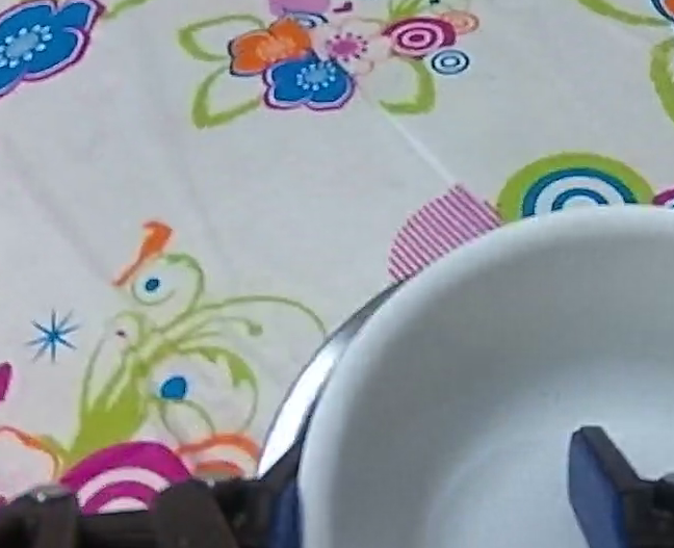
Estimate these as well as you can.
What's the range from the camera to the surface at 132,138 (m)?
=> I'd estimate 0.30m.
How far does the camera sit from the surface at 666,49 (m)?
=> Around 0.29m.
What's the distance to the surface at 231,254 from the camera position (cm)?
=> Looks like 26cm.
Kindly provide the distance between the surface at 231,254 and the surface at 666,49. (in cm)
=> About 20cm.
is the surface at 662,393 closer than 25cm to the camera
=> Yes
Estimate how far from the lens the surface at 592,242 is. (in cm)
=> Close to 13cm.
